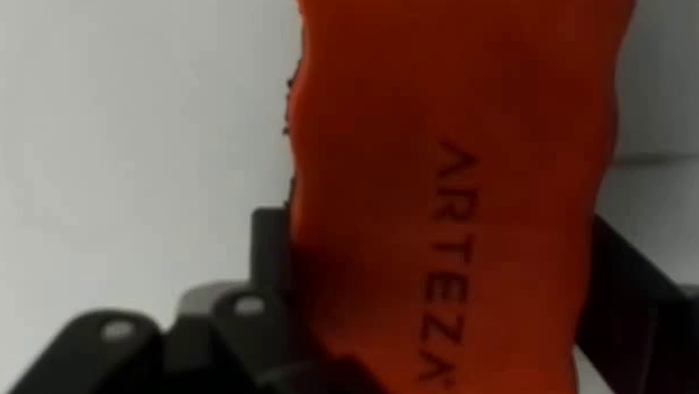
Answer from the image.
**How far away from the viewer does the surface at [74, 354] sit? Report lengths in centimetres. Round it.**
11 cm

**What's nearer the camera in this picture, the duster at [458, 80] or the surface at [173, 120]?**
the duster at [458, 80]

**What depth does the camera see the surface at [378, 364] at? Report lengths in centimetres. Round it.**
15 cm

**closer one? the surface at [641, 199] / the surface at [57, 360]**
the surface at [57, 360]

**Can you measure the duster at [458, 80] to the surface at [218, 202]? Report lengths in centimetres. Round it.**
7 cm

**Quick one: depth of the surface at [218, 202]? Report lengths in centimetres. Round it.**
19 cm

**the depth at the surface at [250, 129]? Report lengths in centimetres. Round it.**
18 cm

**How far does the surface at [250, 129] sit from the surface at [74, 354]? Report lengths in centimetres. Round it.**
8 cm

